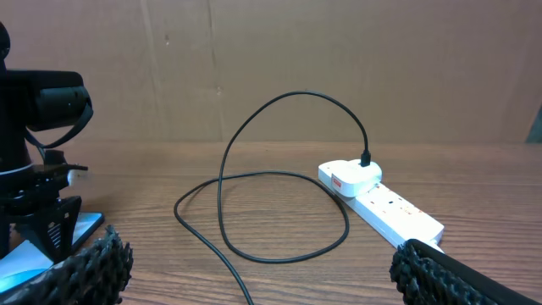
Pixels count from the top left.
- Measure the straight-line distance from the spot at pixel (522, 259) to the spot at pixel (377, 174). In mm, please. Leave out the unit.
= 180
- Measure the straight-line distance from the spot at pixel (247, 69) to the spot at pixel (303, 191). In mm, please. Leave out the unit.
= 290
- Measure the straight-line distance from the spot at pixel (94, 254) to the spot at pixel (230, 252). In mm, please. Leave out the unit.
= 276
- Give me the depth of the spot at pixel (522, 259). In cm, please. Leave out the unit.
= 31.0
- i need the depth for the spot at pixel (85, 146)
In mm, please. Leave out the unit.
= 650
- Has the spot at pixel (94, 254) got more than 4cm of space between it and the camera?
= yes
